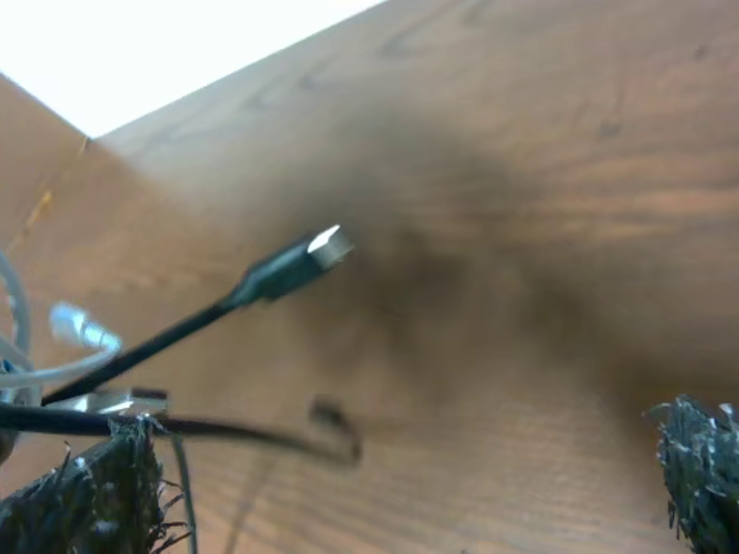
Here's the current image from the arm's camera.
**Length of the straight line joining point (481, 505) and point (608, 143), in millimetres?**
205 mm

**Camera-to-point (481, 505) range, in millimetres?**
217 mm

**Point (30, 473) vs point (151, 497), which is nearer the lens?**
Point (151, 497)

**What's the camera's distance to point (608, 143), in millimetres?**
275 mm

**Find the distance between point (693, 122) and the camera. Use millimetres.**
250 mm

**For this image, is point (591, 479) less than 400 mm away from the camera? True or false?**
True

